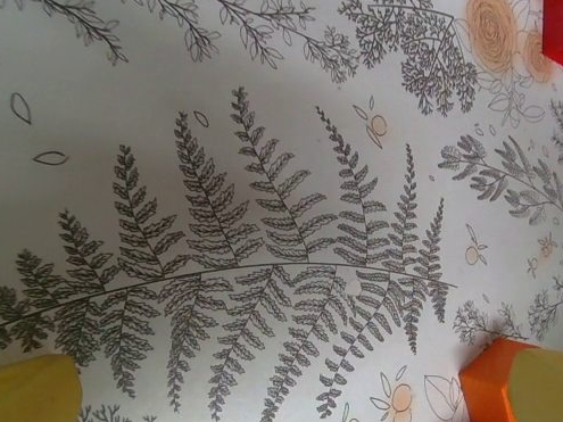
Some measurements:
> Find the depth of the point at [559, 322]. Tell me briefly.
Close to 22.7 centimetres.
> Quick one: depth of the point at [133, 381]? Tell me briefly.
Roughly 11.0 centimetres from the viewpoint.
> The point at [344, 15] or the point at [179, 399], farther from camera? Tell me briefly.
I think the point at [344, 15].
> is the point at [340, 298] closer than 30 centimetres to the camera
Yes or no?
Yes
